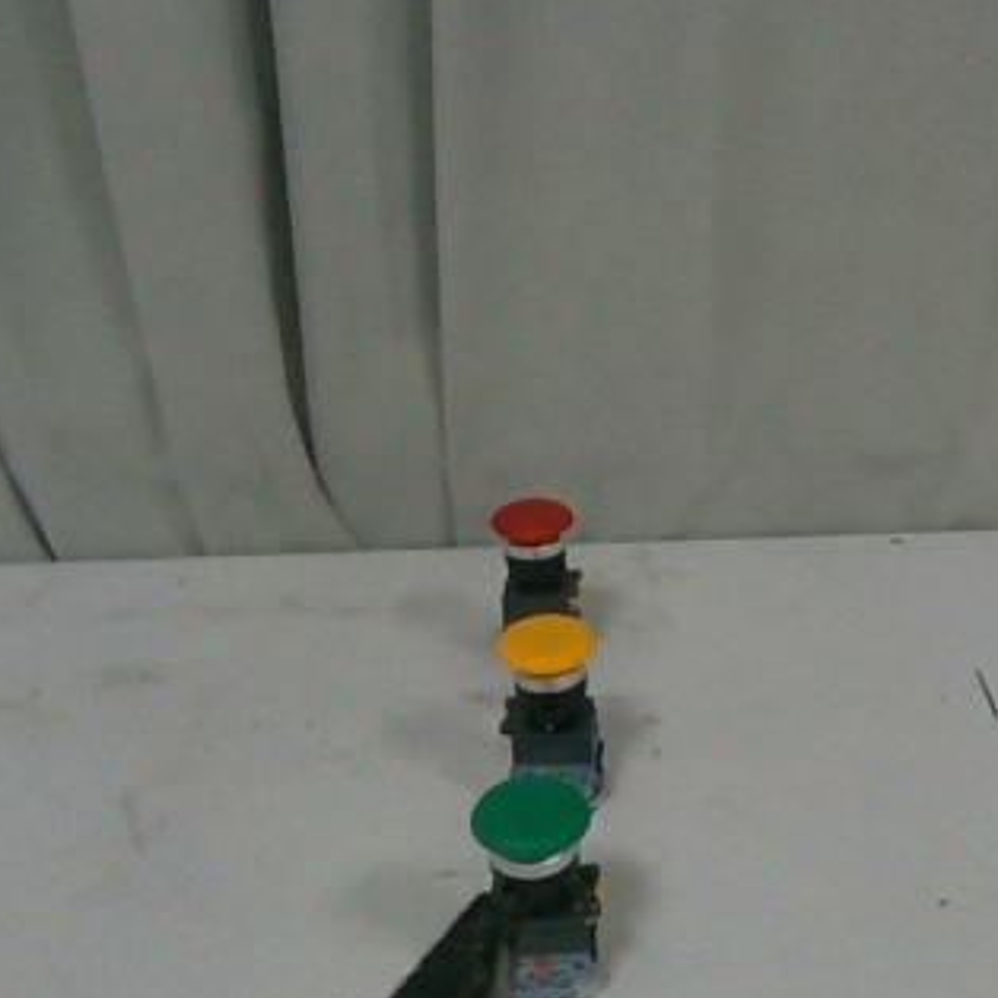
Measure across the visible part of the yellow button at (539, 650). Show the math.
Real size ≈ 3.5 cm
Edge pixels: (506, 661), (591, 633)
Size in pixels = √((591 - 506)² + (661 - 633)²) = 89 px
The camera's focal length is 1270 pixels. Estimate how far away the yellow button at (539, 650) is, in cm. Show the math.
Distance from the camera = focal length × real size / size in pixels = 1270 × 3.5 / 89 = 49.9 cm
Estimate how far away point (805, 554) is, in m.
0.707
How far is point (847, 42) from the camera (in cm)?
56.0
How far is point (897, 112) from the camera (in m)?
0.579
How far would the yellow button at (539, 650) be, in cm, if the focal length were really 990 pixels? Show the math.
Distance from the camera = focal length × real size / size in pixels = 990 × 3.5 / 89 = 38.9 cm
